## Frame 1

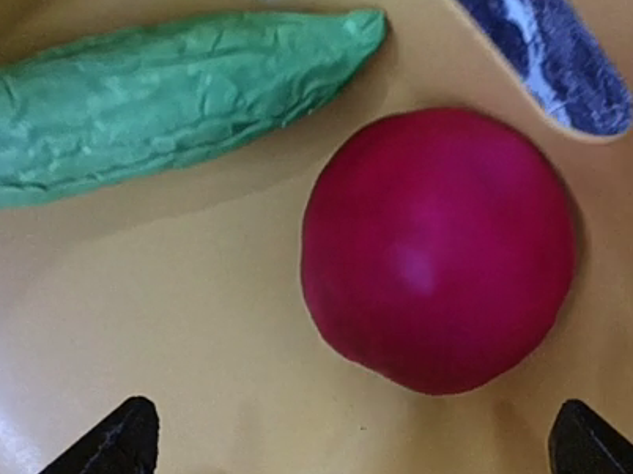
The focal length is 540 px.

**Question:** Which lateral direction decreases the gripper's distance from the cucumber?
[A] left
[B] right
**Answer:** [A]

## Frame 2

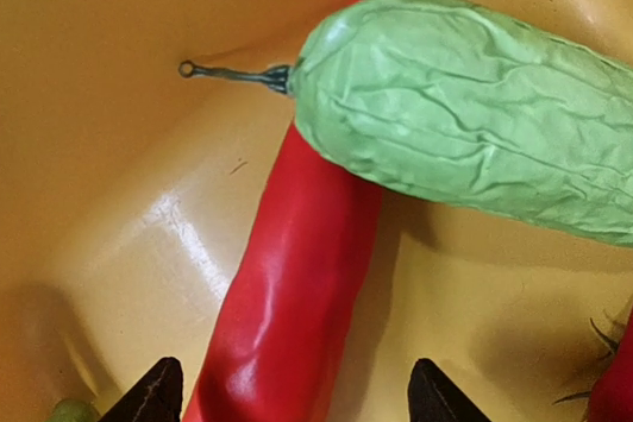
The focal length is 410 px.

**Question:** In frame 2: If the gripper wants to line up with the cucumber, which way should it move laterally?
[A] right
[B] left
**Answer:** [A]

